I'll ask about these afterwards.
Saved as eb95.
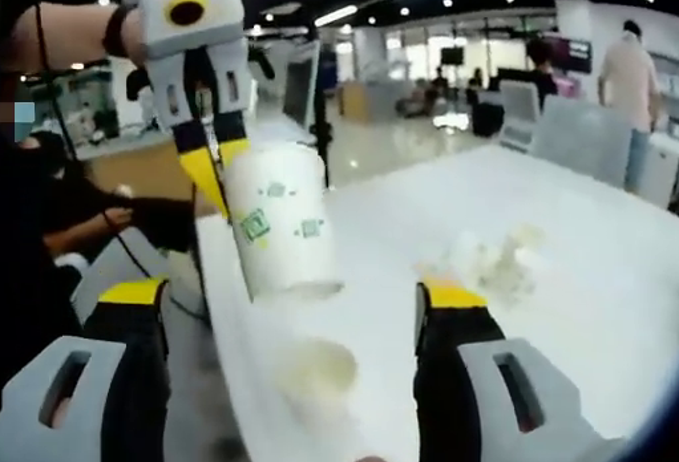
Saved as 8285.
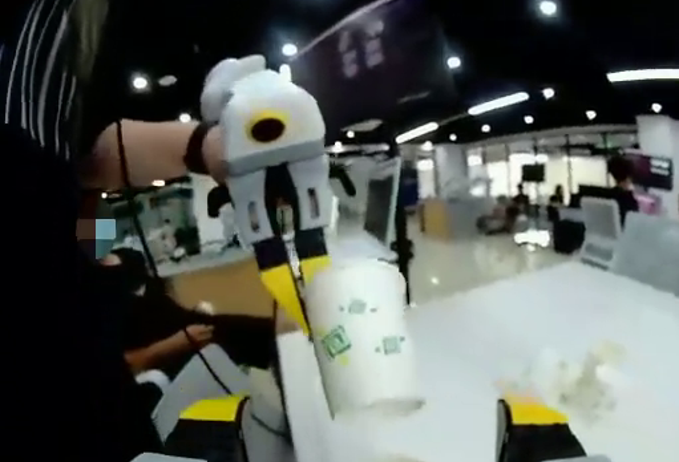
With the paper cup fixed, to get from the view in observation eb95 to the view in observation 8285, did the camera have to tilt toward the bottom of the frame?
No.
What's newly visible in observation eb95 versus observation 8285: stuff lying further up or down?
Down.
